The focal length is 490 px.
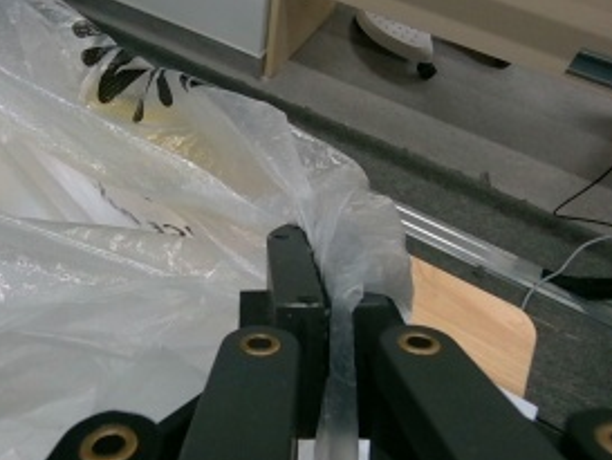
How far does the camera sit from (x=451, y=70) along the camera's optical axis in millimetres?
1773

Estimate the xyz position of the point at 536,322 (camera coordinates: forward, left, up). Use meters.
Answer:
(1.192, -0.535, -0.214)

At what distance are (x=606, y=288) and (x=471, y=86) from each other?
0.846 meters

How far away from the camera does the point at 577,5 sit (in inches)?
44.11

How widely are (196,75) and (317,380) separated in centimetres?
162.3

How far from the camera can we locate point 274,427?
0.054 meters

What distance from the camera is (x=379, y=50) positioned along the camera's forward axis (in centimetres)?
178.9

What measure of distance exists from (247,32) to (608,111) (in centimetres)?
125.0

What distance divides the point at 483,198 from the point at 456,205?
0.089 meters

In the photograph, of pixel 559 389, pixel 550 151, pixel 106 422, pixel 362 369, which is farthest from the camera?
pixel 550 151

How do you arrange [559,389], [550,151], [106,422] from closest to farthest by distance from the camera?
[106,422]
[559,389]
[550,151]

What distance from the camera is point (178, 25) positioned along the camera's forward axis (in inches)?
62.97

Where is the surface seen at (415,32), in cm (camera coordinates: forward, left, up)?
(170.1, -37.2, 67.7)

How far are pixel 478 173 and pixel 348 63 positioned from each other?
60.1 centimetres

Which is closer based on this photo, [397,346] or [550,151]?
[397,346]

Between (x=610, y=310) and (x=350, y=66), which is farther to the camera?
(x=350, y=66)

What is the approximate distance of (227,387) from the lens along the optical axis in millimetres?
61

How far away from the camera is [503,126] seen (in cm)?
161.6

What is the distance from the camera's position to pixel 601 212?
1.440 meters

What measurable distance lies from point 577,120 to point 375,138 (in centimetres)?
71.6

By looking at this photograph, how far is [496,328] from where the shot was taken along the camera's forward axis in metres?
0.455

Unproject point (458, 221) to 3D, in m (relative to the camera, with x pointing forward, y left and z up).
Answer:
(1.341, -0.401, 0.024)

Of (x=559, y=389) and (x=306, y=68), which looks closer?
(x=559, y=389)
